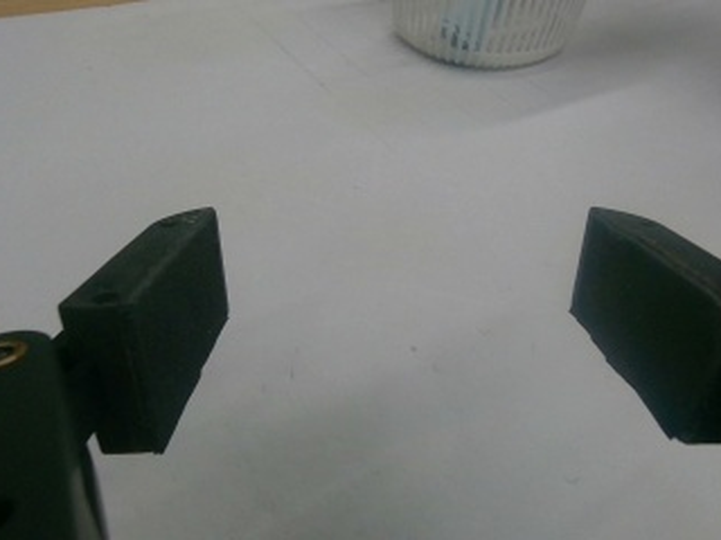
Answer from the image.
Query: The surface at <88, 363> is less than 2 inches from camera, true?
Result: No
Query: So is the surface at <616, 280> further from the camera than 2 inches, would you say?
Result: Yes
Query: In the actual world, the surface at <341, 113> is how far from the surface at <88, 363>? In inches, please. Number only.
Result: 8.5
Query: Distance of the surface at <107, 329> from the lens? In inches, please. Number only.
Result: 2.9
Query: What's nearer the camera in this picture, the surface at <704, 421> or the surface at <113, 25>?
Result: surface at <704, 421>
